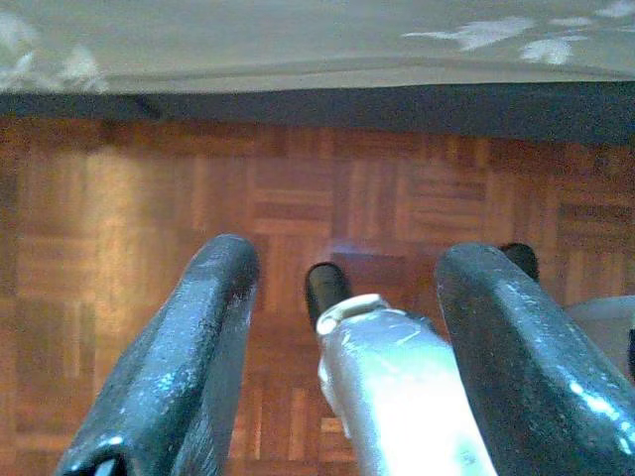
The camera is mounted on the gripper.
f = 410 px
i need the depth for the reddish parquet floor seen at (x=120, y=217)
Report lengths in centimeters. 63.7 cm
